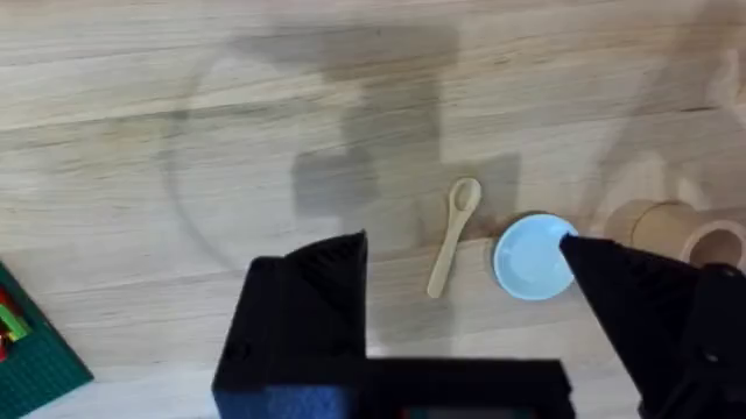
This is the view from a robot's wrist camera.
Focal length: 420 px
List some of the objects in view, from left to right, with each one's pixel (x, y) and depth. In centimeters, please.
1. green plastic object: [40, 368]; 36.9 cm
2. wooden spoon: [465, 194]; 36.1 cm
3. light blue bowl: [529, 263]; 37.8 cm

